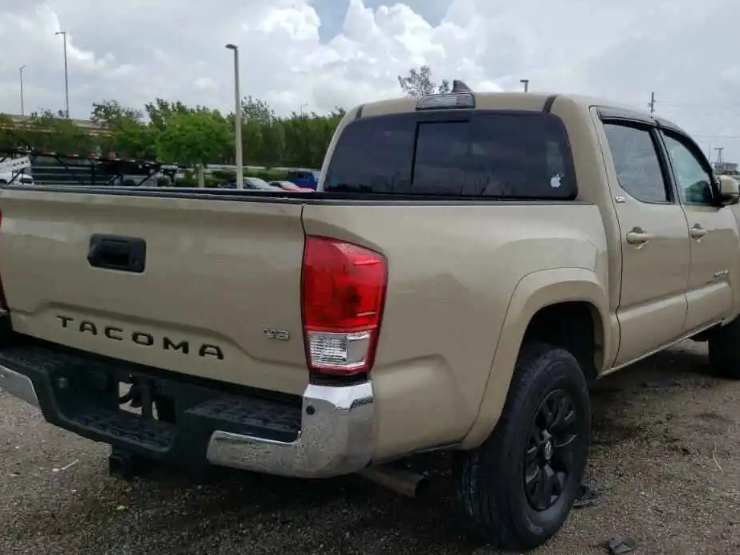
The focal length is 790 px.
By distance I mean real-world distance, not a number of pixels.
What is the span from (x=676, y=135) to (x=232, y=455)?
3.71m

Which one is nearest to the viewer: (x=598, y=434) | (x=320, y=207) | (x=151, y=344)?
(x=320, y=207)

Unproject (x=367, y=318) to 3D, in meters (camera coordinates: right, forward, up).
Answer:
(0.00, 2.41, -0.12)

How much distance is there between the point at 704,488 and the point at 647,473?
0.30m

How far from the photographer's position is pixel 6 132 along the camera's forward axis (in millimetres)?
53080

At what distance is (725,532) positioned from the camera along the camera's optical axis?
336 cm

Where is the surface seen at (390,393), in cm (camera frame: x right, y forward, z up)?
(7, 251, -37)

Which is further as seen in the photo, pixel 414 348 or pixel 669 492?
pixel 669 492

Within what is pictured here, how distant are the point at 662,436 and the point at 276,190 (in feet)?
9.30

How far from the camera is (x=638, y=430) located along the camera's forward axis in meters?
4.81

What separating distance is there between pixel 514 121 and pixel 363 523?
83.1 inches

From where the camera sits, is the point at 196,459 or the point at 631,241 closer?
the point at 196,459

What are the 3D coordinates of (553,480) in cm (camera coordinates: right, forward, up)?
(79, 335, -88)

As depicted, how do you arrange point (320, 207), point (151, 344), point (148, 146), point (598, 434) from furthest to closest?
point (148, 146) → point (598, 434) → point (151, 344) → point (320, 207)

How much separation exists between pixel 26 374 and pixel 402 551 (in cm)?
168

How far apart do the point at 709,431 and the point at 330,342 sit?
335 centimetres

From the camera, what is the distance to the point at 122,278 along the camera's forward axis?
290 centimetres

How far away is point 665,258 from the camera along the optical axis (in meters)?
4.23

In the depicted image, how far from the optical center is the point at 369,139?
14.9 feet

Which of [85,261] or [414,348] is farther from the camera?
[85,261]

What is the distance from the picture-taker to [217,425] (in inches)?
102

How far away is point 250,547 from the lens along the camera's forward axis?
3.33 m

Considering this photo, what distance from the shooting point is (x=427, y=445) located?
2.69 meters
